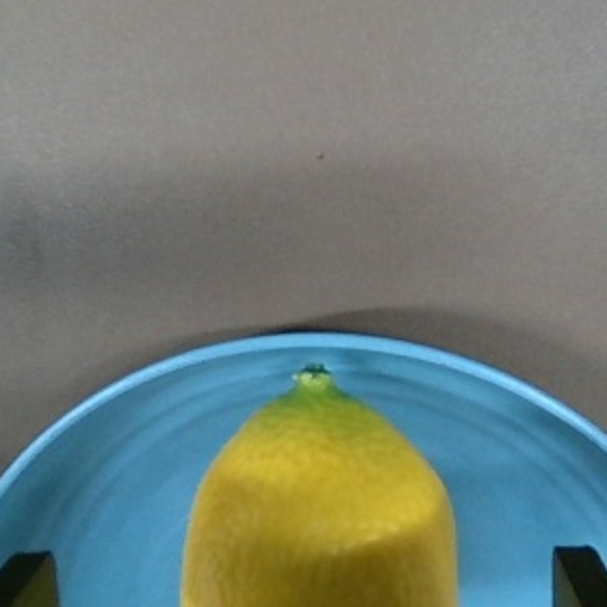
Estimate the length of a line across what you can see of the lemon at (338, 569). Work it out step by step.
True span ≈ 5.4 cm
Endpoints: (185, 569), (456, 569)
Span in the image = 456 - 185 = 271 px
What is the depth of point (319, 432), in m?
0.173
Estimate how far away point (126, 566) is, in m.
0.207
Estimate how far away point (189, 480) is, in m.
0.204
